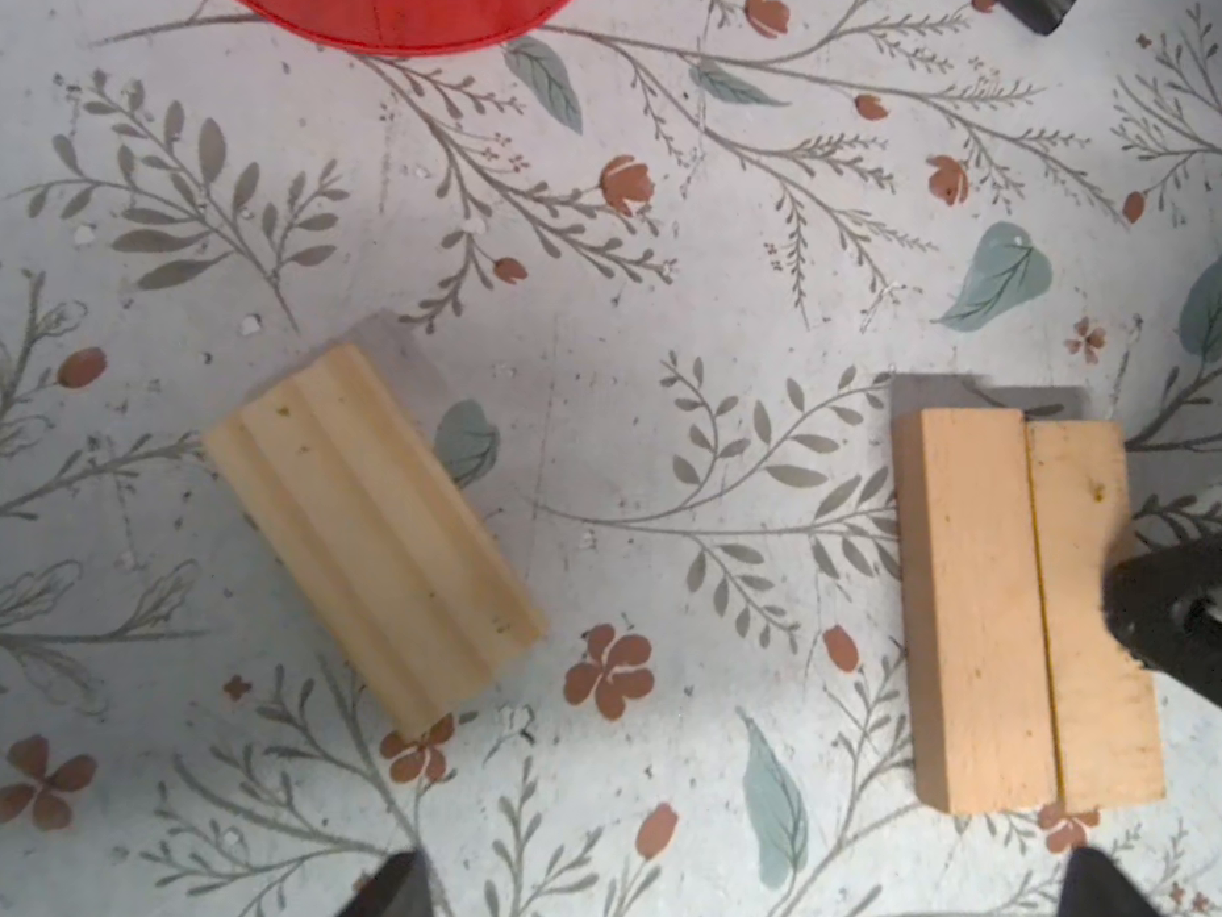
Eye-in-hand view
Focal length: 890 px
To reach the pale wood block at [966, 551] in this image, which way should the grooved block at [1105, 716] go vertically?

up

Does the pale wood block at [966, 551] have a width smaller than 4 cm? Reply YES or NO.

YES

